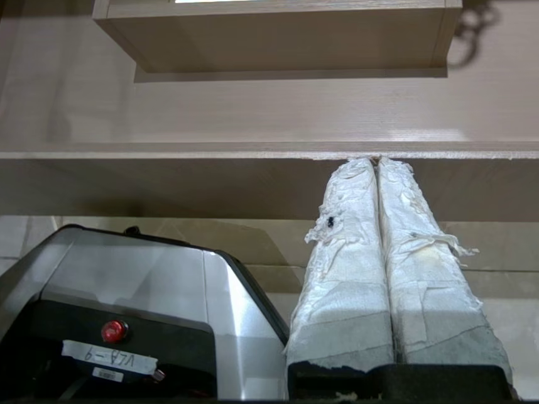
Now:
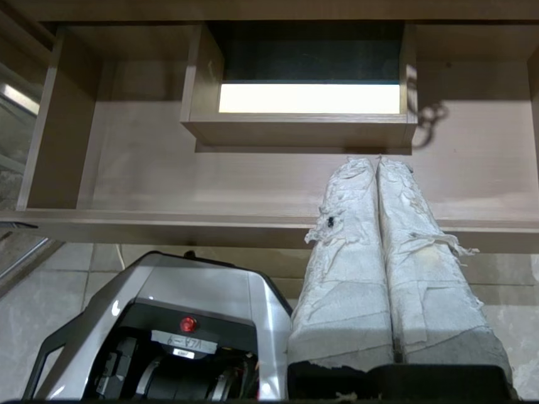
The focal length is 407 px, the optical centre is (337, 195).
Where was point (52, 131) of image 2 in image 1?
out of view
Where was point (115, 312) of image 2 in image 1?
[10, 313]
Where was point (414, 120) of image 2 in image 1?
[456, 4]
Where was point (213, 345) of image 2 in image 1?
[151, 361]
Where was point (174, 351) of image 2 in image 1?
[94, 371]
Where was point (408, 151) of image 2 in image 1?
[441, 72]
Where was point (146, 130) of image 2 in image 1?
[67, 55]
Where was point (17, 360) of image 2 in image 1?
out of view
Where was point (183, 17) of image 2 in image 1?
out of view
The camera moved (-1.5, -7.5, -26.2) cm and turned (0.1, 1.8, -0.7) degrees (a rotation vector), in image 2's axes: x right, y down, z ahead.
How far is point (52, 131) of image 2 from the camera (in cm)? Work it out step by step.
Same point in image 1: out of view, so can't triangulate
Depth ≈ 75.1 cm
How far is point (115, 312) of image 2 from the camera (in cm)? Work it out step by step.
Same point in image 1: (10, 313)
Lens distortion: small
Without the rotation = (10, 313) rotated by (-0.1, -1.8, 0.7) degrees = (-13, 313)
Parallax in x = -13 − 115 = -128 px
Pixels from centre = -13 − 337 = -350 px
Depth = (focal length × move right − pixels from centre × move ahead) / parallax = (407 × (-1.5) − (-350) × (-26.2)) / (-128) = (-610.5 − 9170) / (-128) = -9780.5 / (-128) = 76.4 cm
